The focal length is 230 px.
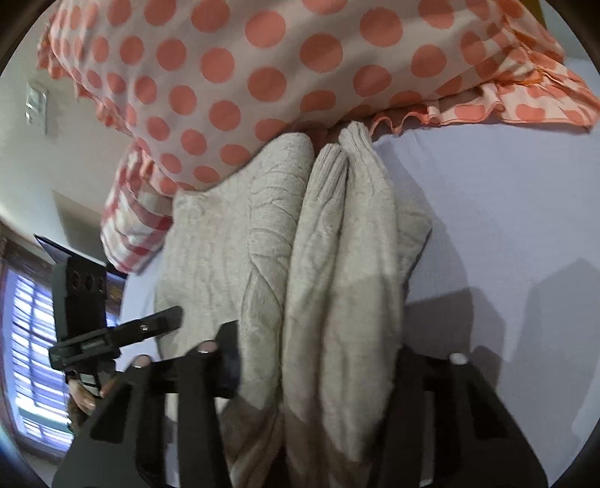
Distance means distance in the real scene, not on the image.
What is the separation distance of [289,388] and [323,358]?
0.052 feet

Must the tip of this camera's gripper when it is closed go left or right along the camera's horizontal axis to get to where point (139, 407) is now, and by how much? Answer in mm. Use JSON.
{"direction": "left", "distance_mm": 48}

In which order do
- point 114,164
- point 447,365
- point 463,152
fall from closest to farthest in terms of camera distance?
1. point 447,365
2. point 463,152
3. point 114,164

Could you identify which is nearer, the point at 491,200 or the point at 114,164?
the point at 491,200

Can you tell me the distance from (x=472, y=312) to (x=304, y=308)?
0.068m

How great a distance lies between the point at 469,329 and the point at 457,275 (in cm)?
2.3

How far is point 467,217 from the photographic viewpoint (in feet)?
0.273

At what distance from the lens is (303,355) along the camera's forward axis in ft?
0.232

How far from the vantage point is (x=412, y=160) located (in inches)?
4.47

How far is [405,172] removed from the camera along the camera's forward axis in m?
0.116

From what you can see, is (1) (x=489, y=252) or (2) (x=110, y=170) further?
(2) (x=110, y=170)

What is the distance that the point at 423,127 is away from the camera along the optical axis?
0.387 ft

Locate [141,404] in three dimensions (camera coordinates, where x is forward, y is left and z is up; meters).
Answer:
(0.045, 0.047, -0.047)

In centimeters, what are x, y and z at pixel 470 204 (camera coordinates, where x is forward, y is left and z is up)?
(8.4, -7.8, 1.9)

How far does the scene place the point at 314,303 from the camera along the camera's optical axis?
0.254 feet

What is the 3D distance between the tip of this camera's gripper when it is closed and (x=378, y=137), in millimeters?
123

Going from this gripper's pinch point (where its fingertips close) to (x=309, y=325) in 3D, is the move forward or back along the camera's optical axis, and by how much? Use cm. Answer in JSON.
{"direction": "back", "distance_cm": 5.4}

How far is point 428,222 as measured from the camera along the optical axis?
0.315ft

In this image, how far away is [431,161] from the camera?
0.104 meters

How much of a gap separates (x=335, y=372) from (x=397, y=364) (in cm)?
2.1

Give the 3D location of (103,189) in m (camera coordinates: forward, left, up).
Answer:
(0.498, 0.587, 0.168)

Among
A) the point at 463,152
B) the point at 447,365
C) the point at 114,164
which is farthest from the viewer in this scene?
the point at 114,164

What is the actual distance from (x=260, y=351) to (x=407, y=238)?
7.8 centimetres

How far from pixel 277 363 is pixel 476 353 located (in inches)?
3.10

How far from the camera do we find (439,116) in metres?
0.114

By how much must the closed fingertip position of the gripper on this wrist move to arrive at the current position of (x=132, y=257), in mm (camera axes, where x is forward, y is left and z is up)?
(286, 366, 9)

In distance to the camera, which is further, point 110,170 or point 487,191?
point 110,170
